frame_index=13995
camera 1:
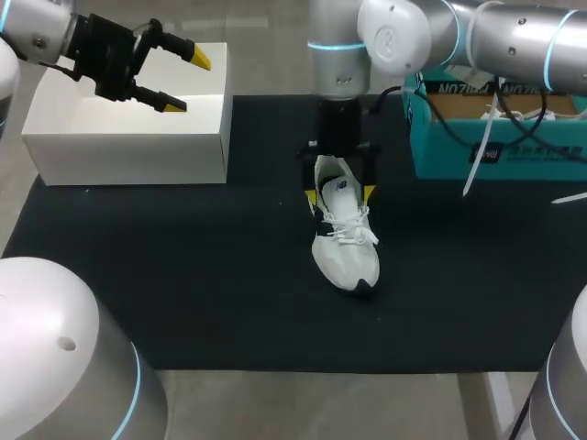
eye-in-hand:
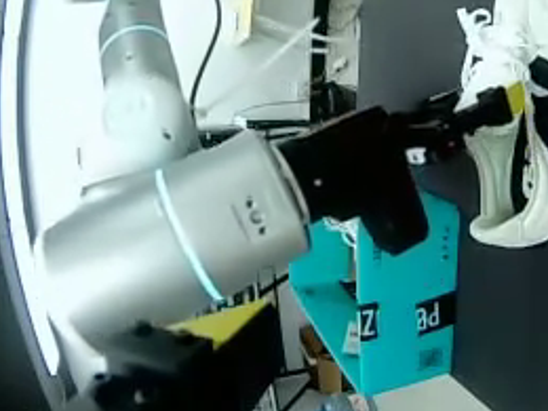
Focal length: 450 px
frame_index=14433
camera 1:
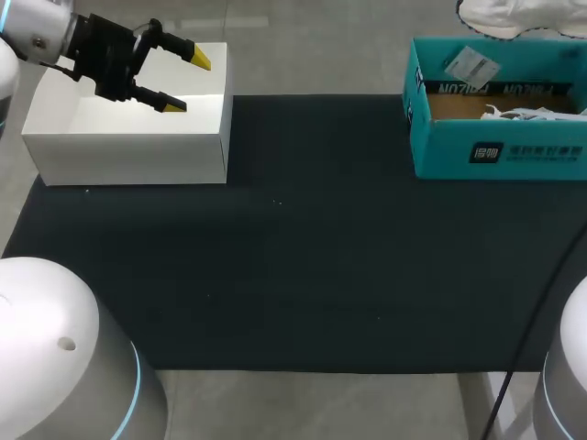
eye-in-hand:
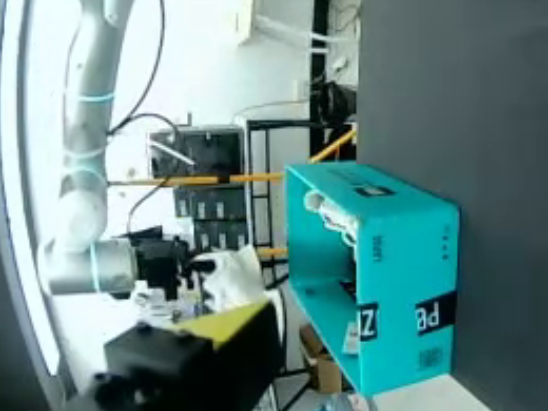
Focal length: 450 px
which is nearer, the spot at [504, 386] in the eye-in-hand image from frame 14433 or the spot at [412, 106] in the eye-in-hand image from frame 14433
The spot at [504, 386] in the eye-in-hand image from frame 14433.
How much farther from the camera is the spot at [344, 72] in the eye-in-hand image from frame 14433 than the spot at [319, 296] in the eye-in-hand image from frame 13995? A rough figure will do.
2068 millimeters.
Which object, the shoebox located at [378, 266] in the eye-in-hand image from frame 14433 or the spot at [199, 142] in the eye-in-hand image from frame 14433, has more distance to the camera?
The spot at [199, 142] in the eye-in-hand image from frame 14433.
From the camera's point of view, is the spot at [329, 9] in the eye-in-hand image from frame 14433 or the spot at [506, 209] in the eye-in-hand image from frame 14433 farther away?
The spot at [329, 9] in the eye-in-hand image from frame 14433.
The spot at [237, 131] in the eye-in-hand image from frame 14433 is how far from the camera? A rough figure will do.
2991 millimeters.
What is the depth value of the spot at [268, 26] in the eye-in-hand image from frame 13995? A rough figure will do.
2920 millimeters.
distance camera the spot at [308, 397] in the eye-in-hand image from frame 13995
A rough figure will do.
3635 millimeters.
